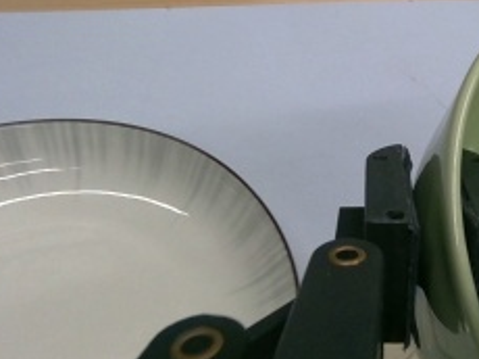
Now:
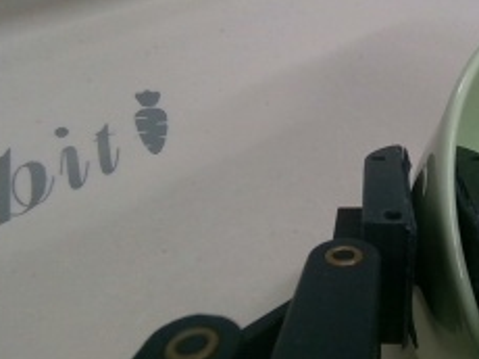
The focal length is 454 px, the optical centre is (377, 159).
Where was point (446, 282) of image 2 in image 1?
on the gripper
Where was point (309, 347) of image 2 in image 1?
on the gripper
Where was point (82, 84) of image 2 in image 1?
out of view
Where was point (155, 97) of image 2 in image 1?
out of view
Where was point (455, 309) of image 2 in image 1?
on the gripper
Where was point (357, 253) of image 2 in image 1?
on the gripper
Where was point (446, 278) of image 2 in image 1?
on the gripper
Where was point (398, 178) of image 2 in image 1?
on the gripper
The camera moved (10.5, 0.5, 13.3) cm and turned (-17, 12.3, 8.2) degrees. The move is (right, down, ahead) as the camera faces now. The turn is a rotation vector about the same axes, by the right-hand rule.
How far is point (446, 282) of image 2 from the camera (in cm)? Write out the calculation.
In image 1: it moves with the camera, so can't triangulate
Depth ≈ 7.3 cm
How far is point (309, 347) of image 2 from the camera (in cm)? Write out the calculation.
In image 1: it moves with the camera, so can't triangulate
Depth ≈ 5.3 cm
